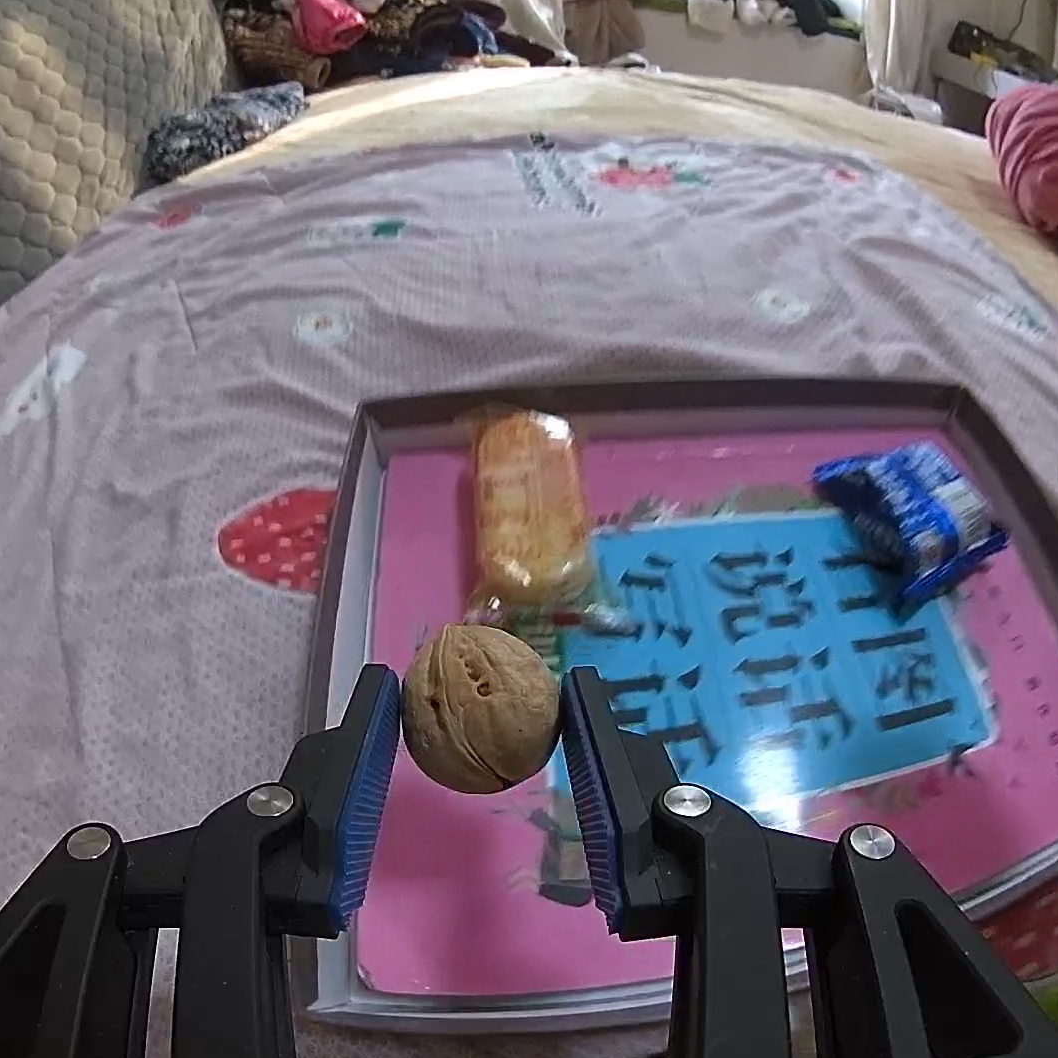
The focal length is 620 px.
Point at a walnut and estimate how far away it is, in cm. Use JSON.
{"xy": [481, 711], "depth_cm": 11.0}
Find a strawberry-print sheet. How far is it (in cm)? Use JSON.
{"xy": [58, 621], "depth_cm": 22.3}
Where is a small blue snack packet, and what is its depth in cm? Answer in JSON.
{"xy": [920, 517], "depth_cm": 20.0}
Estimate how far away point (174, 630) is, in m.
0.220
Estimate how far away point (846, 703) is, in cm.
18.1
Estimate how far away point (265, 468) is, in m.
0.274
